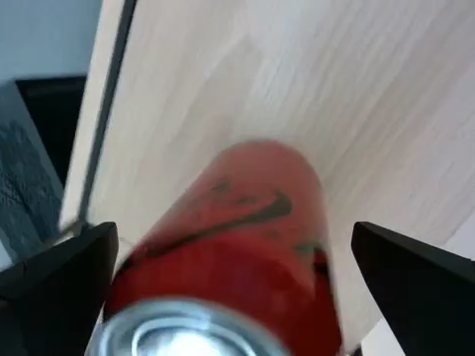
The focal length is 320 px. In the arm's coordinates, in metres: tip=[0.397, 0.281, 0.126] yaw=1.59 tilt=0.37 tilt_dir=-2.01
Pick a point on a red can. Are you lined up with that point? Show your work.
Red can: at (223, 251)
Going straight down, the gripper lands at: (235, 237)
Offset right in the picture ≈ 0.004 m
Offset up in the picture ≈ 0.008 m, ignoring height (the point only appears below the landing spot because of the viewpoint)
Picture right, in the arm's axes = (cos(yaw), sin(yaw)) = (cos(1.59), sin(1.59)) = (-0.019, 1.000)
Picture up, in the arm's axes = (-sin(yaw), cos(yaw)) = (-1.000, -0.019)
Move = offset right · picture right + offset up · picture up = 0.004 · (-0.019, 1.000) + 0.008 · (-1.000, -0.019) = (-0.008, 0.004) m
Goal = tip + move = (0.397, 0.281) + (-0.008, 0.004) = (0.389, 0.285) m
Length of the move = √((-0.008)² + 0.004²) = 0.009 m
Lined up (within 0.02 m)? 0.009 < 0.02, so yes
